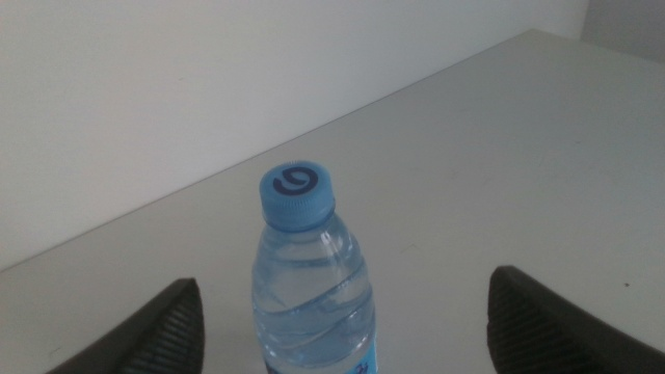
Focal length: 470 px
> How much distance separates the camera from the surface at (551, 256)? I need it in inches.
Approximately 14.4 inches.
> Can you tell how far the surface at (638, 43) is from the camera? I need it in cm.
Roughly 75.2 centimeters from the viewpoint.
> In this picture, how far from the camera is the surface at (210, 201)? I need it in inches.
It's roughly 18.3 inches from the lens.
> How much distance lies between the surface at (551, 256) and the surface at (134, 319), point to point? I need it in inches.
About 13.5 inches.
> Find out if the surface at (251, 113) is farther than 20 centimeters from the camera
Yes.
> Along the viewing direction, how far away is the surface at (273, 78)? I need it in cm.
Somewhere near 50.2 centimeters.
